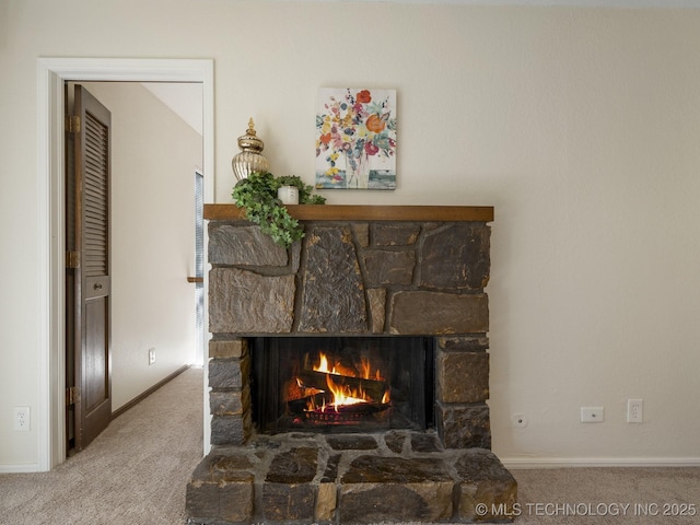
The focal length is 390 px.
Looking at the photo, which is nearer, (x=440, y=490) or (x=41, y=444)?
(x=440, y=490)

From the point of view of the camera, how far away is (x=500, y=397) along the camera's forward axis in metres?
2.11

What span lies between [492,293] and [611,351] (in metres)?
0.73

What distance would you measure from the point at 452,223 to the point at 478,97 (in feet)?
2.41

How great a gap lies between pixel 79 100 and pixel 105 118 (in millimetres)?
297

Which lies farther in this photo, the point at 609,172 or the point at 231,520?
the point at 609,172

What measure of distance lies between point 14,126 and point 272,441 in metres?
2.06

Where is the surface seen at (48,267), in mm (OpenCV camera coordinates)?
(-1549, 25, 2023)

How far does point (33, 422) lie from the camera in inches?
80.2

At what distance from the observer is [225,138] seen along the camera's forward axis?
2.05 meters

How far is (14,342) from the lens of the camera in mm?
2027

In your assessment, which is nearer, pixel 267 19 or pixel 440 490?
pixel 440 490

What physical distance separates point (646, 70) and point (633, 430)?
193cm

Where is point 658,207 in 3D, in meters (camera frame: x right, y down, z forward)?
(1.66, -0.30, 2.11)

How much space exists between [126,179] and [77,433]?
1720 millimetres

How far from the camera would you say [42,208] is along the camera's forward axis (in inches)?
79.4

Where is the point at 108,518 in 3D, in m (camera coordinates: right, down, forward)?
(-1.02, 1.09, 1.67)

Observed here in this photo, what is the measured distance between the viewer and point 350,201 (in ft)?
6.74

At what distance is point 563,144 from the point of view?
2.09 m

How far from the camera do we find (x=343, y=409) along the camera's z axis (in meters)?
2.10

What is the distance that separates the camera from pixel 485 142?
208 centimetres
